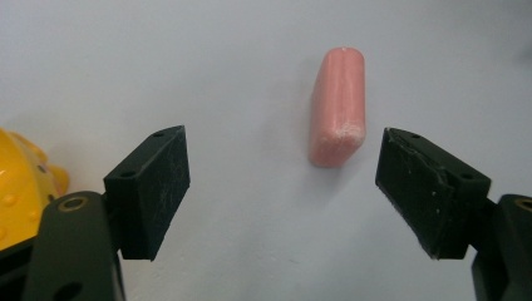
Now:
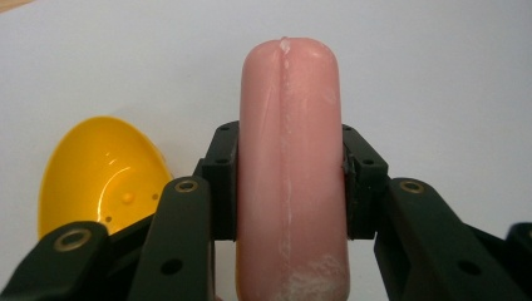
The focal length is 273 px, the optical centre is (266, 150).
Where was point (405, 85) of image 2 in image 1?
[306, 58]
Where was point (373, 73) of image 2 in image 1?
[273, 50]
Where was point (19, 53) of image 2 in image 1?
out of view
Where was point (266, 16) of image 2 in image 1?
[166, 11]
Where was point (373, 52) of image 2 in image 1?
[273, 30]
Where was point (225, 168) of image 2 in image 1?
on the gripper
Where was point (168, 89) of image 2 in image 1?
[67, 92]
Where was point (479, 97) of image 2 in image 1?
[379, 59]
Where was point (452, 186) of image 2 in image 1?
hidden
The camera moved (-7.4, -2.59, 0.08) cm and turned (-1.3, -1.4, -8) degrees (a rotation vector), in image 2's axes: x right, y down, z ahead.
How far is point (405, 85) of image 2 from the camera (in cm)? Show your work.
Same point in image 1: (306, 58)
Lens distortion: small
Corrected for the turn = (306, 58) rotated by (1.3, 1.4, 8) degrees = (326, 58)
Shift in x = 326 - 405 = -79 px
Pixels from centre = 326 - 266 = 60 px
Depth = (focal length · move right - pixels from centre · move ahead) / shift = (273 · (-7.4) - 60 · 0.08) / (-79) = (-2020.2 - 4.8) / (-79) = -2025 / (-79) = 25.6 cm
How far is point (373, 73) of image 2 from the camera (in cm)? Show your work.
Same point in image 1: (273, 50)
Lens distortion: small
Corrected for the turn = (273, 50) rotated by (1.3, 1.4, 8) degrees = (294, 45)
Shift in x = 294 - 373 = -79 px
Pixels from centre = 294 - 266 = 28 px
Depth = (focal length · move right - pixels from centre · move ahead) / shift = (273 · (-7.4) - 28 · 0.08) / (-79) = (-2020.2 - 2.24) / (-79) = -2022.44 / (-79) = 25.6 cm
